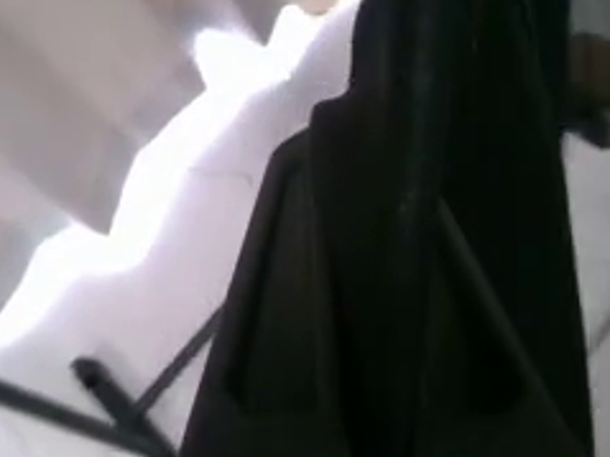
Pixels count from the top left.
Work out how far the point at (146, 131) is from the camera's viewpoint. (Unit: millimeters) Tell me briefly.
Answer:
The point at (146, 131) has a depth from the camera of 1329 mm.
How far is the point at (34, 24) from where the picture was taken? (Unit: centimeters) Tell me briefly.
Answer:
The z-distance from the camera to the point at (34, 24) is 108.4 cm.
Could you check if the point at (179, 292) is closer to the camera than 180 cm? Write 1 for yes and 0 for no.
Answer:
1
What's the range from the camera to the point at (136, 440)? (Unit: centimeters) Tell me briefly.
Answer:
The point at (136, 440) has a depth from the camera of 106.3 cm.
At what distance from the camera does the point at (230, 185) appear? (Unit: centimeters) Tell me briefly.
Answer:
In this image, the depth of the point at (230, 185) is roughly 128.4 cm.
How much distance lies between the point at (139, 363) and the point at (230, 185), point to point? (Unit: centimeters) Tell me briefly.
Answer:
The point at (230, 185) lies at a distance from the point at (139, 363) of about 30.1 cm.
